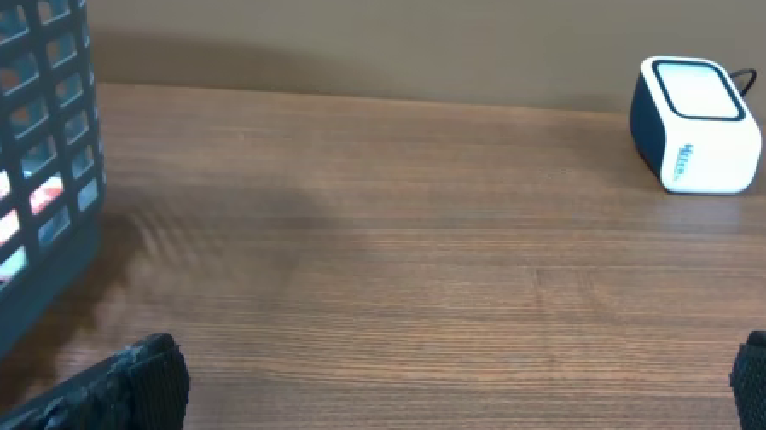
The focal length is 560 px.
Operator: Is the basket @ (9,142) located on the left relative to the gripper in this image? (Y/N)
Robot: Y
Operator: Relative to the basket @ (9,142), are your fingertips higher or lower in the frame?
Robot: lower
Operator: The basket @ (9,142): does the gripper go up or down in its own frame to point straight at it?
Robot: down
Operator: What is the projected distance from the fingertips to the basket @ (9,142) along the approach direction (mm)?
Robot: 168
